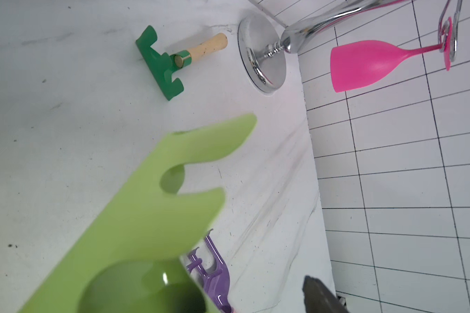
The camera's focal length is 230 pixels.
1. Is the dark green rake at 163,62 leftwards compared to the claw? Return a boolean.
true
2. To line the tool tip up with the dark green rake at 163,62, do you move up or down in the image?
up
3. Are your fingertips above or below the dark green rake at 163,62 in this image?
below
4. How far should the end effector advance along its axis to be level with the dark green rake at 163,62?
23.2 centimetres
